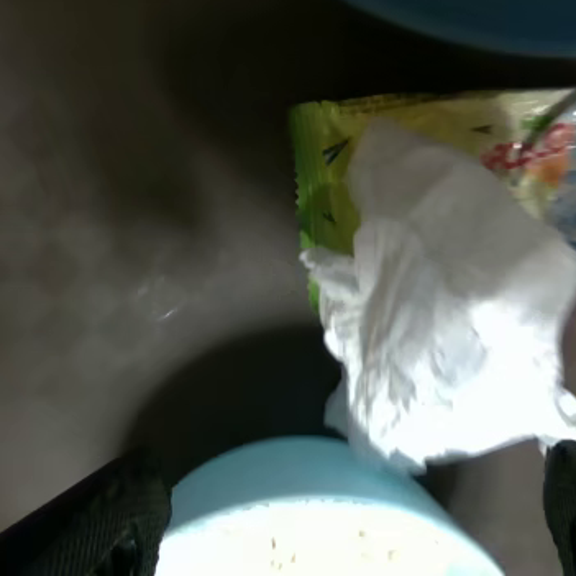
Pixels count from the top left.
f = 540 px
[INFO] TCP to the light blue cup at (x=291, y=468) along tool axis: 2.8 cm
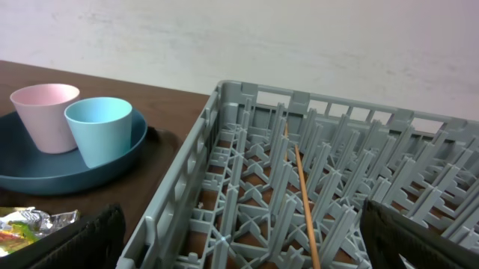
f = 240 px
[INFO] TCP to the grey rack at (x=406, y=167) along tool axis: 19.5 cm
